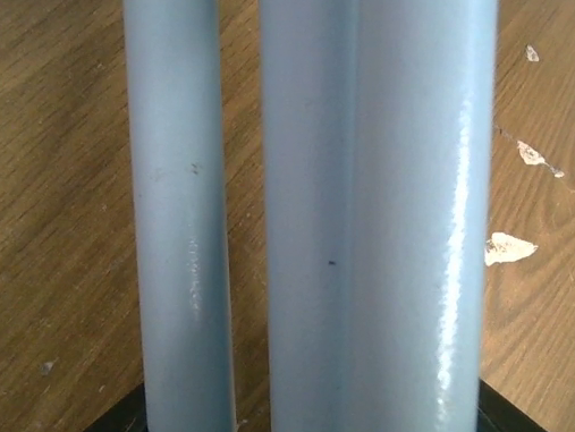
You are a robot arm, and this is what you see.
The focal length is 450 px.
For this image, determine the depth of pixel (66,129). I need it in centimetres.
approx. 10.3 cm

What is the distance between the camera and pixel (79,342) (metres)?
approx. 0.099 m

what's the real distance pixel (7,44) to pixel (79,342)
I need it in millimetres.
approx. 68 mm

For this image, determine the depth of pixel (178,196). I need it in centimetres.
approx. 6.5 cm

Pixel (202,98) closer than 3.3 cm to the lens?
no

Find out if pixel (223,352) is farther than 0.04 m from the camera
yes

